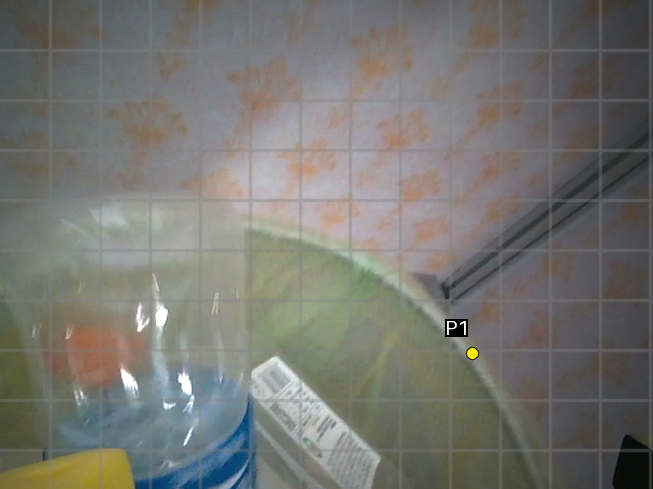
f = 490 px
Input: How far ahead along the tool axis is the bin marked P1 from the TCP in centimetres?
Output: approximately 15.0 cm
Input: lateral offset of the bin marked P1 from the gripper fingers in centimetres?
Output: right by 5.3 cm
